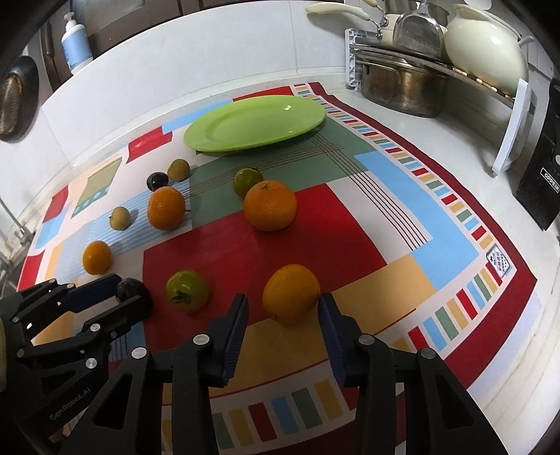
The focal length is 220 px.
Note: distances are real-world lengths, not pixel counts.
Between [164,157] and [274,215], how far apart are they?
25.8 cm

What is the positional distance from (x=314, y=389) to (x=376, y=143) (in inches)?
10.99

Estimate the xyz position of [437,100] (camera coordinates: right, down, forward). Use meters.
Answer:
(0.311, -0.281, 0.280)

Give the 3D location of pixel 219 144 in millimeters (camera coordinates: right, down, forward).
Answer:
(-84, -127, 256)

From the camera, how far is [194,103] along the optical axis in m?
0.353

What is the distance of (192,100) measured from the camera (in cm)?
35.1

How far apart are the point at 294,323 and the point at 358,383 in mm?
60

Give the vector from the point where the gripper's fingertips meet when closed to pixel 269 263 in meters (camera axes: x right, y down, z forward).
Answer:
(-0.011, -0.020, 0.027)

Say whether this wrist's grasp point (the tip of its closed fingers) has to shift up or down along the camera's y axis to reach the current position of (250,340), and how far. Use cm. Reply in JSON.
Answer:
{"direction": "down", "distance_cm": 2.6}

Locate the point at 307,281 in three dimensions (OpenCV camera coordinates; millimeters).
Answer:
(14, 22, 117)

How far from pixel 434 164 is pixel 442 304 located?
0.192 metres

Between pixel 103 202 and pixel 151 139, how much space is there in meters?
0.177

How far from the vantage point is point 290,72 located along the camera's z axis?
0.379 meters

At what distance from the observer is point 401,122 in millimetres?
293

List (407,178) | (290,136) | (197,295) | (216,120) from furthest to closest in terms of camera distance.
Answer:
(216,120) → (290,136) → (407,178) → (197,295)

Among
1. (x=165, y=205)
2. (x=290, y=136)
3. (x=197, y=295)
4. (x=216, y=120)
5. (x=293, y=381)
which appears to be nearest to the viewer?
(x=293, y=381)

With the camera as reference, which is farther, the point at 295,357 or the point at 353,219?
the point at 353,219

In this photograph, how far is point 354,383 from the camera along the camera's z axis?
0.064 meters

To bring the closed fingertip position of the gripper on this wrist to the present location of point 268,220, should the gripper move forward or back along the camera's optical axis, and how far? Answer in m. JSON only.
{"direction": "forward", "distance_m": 0.026}

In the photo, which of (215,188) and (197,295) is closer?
(197,295)

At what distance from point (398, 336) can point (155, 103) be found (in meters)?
0.534

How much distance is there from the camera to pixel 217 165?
0.247 meters

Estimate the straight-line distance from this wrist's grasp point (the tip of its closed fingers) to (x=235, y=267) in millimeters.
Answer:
49

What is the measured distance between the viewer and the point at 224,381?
6.3 centimetres

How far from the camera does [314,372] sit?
0.355ft

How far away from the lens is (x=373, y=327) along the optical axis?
12.0 cm

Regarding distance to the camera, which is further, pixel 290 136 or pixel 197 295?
pixel 290 136
